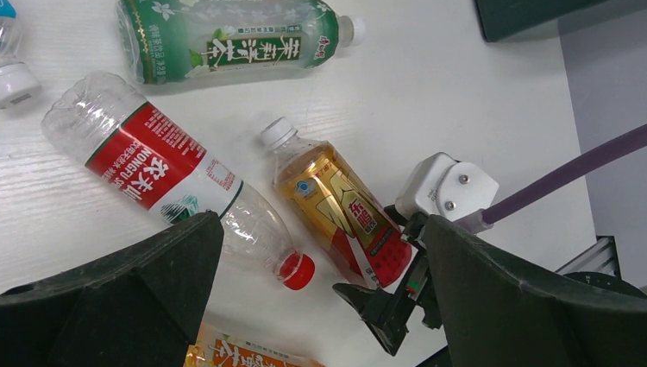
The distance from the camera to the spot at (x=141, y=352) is 0.09 m.
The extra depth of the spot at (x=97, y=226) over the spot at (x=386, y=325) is 0.05 m.
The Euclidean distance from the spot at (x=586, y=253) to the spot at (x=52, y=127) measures 0.81 m.
